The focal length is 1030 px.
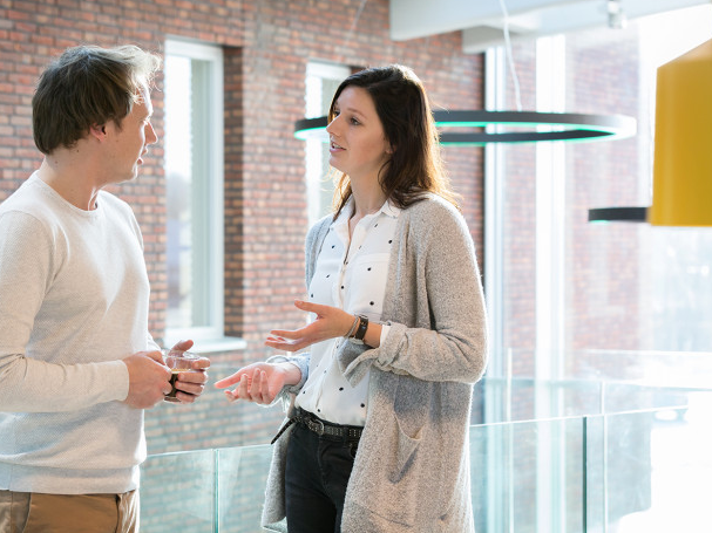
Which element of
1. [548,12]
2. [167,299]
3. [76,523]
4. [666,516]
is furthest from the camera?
[548,12]

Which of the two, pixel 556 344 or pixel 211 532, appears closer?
pixel 211 532

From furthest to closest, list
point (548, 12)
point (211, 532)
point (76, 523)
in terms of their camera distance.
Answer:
point (548, 12) → point (211, 532) → point (76, 523)

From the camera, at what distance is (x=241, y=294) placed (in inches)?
345

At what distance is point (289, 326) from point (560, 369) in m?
2.95

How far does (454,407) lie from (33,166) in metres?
6.11

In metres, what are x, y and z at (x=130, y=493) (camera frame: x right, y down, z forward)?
(-0.41, 0.41, 1.88)

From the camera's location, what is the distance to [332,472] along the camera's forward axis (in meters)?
1.94

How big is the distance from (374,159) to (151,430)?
10.1ft

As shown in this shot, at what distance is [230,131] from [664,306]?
450 centimetres

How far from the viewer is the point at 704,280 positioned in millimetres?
9654

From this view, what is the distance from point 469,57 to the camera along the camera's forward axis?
10958mm

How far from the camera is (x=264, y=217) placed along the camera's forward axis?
895 cm

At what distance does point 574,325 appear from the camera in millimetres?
10708

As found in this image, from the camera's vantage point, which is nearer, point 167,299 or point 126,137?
point 126,137

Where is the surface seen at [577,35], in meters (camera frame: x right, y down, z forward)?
(2.27, -2.37, 10.64)

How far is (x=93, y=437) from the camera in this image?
1.80m

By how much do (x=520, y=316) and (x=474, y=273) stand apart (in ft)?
30.3

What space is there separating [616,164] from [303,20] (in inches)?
137

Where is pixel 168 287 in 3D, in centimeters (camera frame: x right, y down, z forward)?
(-158, 18, 867)

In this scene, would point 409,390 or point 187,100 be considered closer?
point 409,390

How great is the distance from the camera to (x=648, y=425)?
3801mm

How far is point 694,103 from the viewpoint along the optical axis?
0.69 meters
